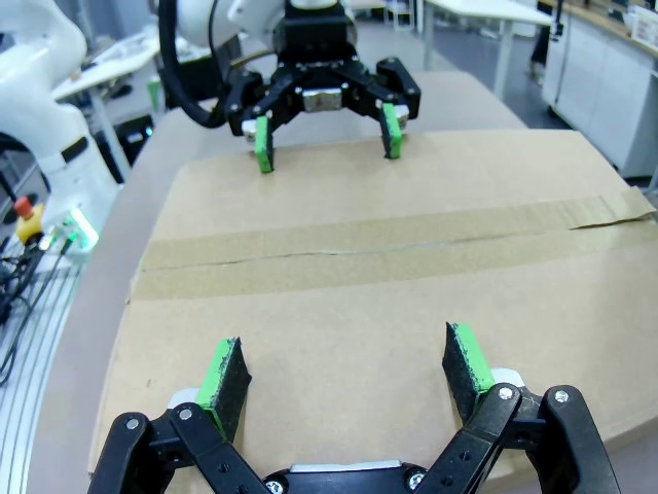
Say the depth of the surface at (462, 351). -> ~11.5 cm
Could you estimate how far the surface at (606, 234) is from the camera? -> ~18.1 cm
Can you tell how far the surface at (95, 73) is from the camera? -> ~128.3 cm
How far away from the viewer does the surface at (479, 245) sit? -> ~19.1 cm
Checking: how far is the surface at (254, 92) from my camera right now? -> ~28.3 cm
